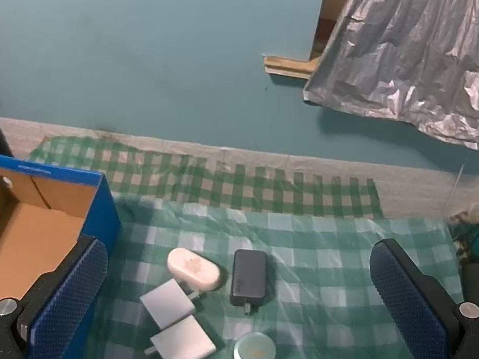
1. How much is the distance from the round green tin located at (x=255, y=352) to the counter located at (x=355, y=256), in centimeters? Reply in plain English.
Between the round green tin located at (x=255, y=352) and the counter located at (x=355, y=256), the distance is 22.2 centimeters.
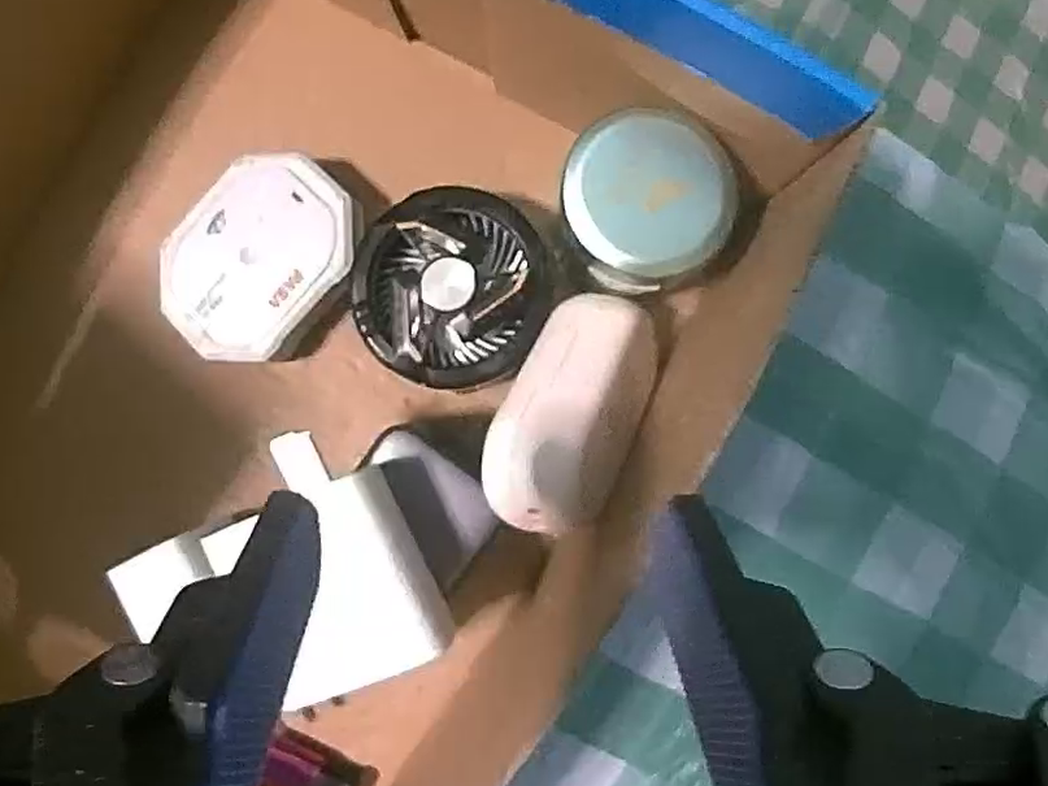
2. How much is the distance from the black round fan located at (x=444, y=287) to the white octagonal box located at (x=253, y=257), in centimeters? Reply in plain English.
Between the black round fan located at (x=444, y=287) and the white octagonal box located at (x=253, y=257), the distance is 6.2 centimeters.
